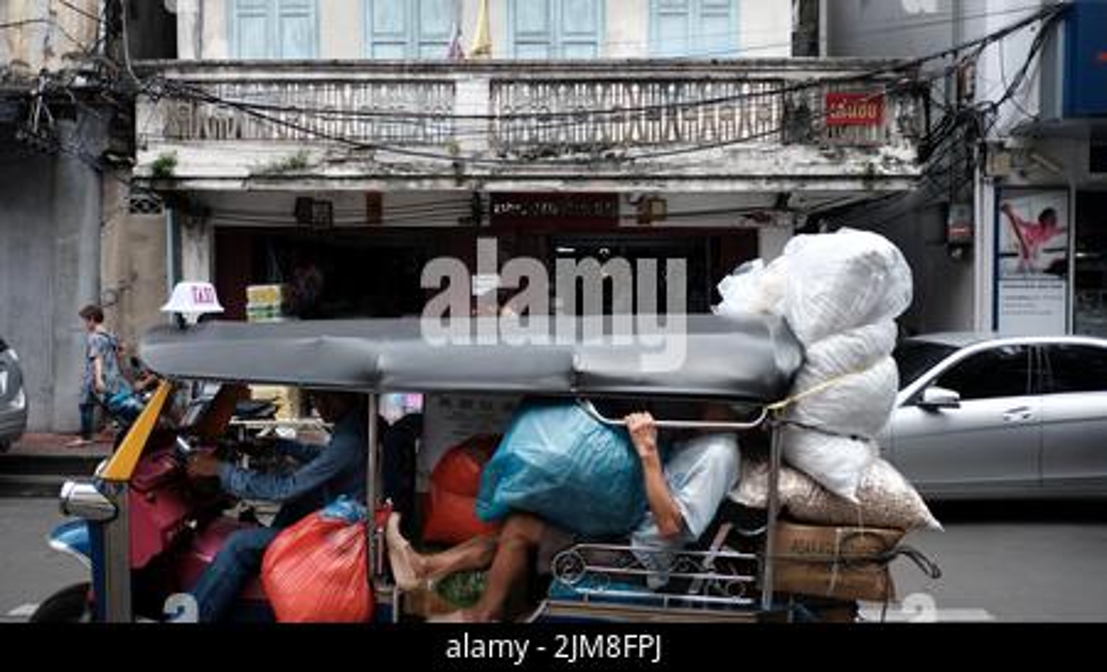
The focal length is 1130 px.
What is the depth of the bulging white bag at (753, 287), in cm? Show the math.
Endpoints: (717, 287), (783, 287)
Actual span ≈ 23.3 cm
Apparent span = 783 - 717 = 66 px
Depth = focal length · actual span / apparent span = 1130 · 23.3 / 66 = 398.9 cm
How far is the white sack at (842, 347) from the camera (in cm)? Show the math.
Endpoints: (801, 367), (896, 339)
Actual span ≈ 31.3 cm
Apparent span = √((896 - 801)² + (367 - 339)²) = 99 px
Depth = focal length · actual span / apparent span = 1130 · 31.3 / 99 = 357.3 cm
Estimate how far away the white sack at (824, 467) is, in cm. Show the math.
Endpoints: (782, 437), (879, 455)
Actual span ≈ 30.9 cm
Apparent span = √((879 - 782)² + (455 - 437)²) = 99 px
Depth = focal length · actual span / apparent span = 1130 · 30.9 / 99 = 352.7 cm
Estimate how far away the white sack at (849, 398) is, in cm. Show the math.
Endpoints: (785, 420), (899, 380)
Actual span ≈ 37.9 cm
Apparent span = √((899 - 785)² + (420 - 380)²) = 121 px
Depth = focal length · actual span / apparent span = 1130 · 37.9 / 121 = 353.9 cm
